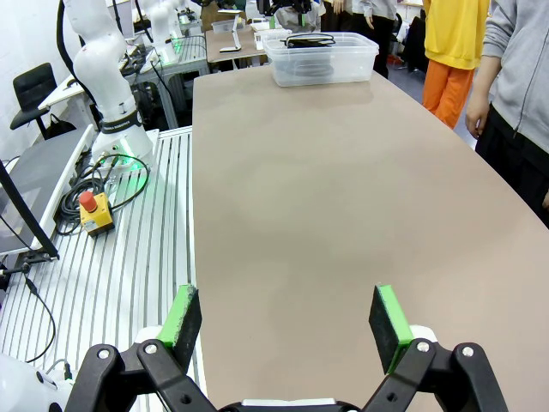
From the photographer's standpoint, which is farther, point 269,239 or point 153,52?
point 153,52

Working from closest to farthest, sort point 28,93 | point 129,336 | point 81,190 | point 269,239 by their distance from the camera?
point 269,239
point 129,336
point 81,190
point 28,93

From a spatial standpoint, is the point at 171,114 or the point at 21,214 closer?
the point at 21,214

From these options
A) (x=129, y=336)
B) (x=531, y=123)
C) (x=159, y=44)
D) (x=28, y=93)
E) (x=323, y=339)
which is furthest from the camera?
(x=28, y=93)

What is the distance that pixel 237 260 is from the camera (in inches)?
16.61

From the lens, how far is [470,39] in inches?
49.46

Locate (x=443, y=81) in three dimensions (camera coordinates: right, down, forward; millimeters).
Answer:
(1037, -819, 1601)

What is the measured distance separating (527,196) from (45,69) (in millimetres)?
3596

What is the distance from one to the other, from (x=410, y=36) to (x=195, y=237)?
395.8 cm

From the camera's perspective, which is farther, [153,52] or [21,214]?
[153,52]

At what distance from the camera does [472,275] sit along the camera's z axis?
36.9 centimetres

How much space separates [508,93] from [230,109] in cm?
74.1

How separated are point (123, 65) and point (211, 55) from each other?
735 millimetres

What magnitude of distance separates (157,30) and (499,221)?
2.160 meters

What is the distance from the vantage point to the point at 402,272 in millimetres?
388

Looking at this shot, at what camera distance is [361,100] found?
76.3 centimetres

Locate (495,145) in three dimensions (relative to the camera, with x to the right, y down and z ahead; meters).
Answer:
(0.639, -0.201, 0.730)

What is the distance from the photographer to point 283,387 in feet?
0.968

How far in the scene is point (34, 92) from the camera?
7.248ft

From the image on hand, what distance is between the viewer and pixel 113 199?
77.7 centimetres

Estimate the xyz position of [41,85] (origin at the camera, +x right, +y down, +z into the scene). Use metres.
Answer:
(-2.300, -1.267, 2.228)

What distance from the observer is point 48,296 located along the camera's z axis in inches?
21.82

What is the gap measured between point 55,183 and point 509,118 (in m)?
1.296
